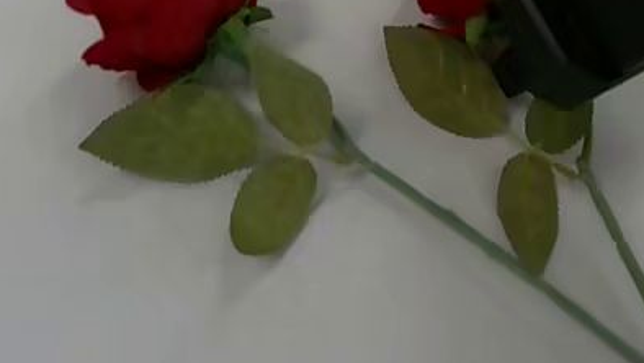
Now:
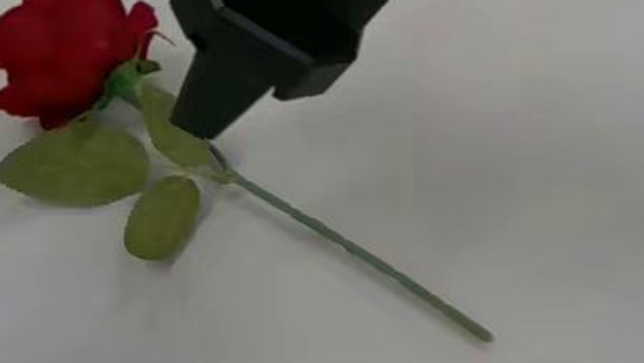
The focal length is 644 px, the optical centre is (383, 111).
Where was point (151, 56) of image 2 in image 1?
[261, 2]
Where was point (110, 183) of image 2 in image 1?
[215, 157]
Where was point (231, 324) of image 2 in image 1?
[349, 333]
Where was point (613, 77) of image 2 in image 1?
out of view
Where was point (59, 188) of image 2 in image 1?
[159, 161]
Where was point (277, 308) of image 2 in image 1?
[402, 317]
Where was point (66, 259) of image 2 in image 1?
[165, 243]
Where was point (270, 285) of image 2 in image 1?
[395, 288]
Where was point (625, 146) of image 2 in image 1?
out of view
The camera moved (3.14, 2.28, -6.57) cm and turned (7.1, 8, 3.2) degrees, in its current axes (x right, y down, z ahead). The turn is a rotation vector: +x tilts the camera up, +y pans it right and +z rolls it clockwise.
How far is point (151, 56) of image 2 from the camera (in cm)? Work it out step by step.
In image 1: (261, 2)
Lens distortion: small
With the camera's turn undone = (261, 2) rotated by (-7.1, -8, -3.2) degrees = (163, 90)
Parallax in y = 90 - 56 = 34 px
Pixels from centre = 90 - 111 = -21 px
Depth = (focal length * move down - pixels from centre * move ahead) / parallax = (644 * 2.28 - (-21) * (-6.57)) / 34 = (1468.32 - 137.97) / 34 = 1330.35 / 34 = 39.1 cm
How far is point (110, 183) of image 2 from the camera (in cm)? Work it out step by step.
In image 1: (215, 157)
Lens distortion: small
With the camera's turn undone = (215, 157) rotated by (-7.1, -8, -3.2) degrees = (116, 255)
Parallax in y = 255 - 183 = 72 px
Pixels from centre = 255 - 111 = 144 px
Depth = (focal length * move down - pixels from centre * move ahead) / parallax = (644 * 2.28 - 144 * (-6.57)) / 72 = (1468.32 - (-946.08)) / 72 = 2414.4 / 72 = 33.5 cm
